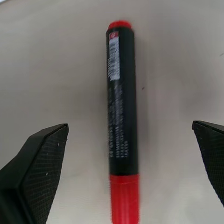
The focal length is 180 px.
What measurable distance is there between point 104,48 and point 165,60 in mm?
43

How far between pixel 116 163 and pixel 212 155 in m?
0.056

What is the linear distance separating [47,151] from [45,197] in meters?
0.017

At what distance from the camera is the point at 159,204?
0.115m

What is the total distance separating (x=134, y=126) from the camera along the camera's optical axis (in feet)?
0.389

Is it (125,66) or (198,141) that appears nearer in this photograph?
(198,141)

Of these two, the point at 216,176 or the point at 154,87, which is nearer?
the point at 216,176

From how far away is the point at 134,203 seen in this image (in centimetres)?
11.2

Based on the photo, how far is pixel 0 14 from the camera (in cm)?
14.2

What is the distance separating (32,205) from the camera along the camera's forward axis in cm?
6.1

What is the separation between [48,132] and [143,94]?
0.228 ft

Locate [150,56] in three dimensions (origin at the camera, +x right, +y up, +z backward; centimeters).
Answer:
(2.6, 3.9, -12.6)

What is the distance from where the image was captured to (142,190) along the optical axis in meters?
0.117

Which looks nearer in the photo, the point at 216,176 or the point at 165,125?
the point at 216,176

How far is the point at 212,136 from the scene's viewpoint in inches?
3.20

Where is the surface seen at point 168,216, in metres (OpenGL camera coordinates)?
(0.035, -0.064, -0.110)

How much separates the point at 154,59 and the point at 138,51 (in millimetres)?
13

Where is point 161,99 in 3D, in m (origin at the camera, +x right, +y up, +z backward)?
(0.033, 0.009, -0.123)

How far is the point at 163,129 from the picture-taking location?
12.0 centimetres

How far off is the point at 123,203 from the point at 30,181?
68mm

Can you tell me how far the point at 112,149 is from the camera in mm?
116
